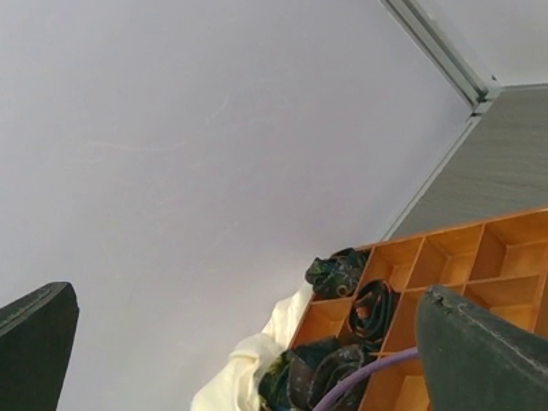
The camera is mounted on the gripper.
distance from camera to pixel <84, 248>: 80.0 cm
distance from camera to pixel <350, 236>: 95.3 cm
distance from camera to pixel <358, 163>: 94.1 cm
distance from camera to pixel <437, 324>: 13.4 cm
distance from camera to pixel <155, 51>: 80.1 cm
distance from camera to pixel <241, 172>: 87.0 cm
